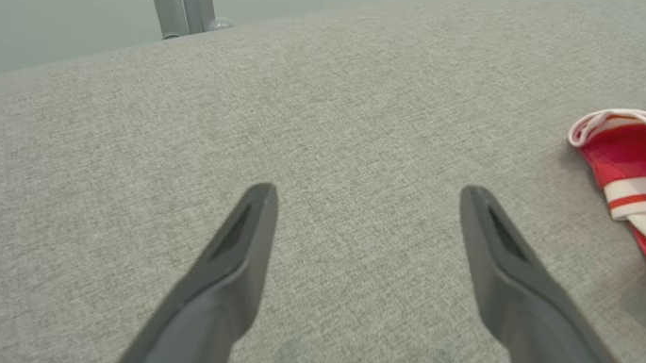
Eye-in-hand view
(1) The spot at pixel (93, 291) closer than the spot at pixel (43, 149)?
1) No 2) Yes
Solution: 2
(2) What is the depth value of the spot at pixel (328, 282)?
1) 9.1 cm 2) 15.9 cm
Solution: 2
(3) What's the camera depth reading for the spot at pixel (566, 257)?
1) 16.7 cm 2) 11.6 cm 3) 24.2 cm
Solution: 1
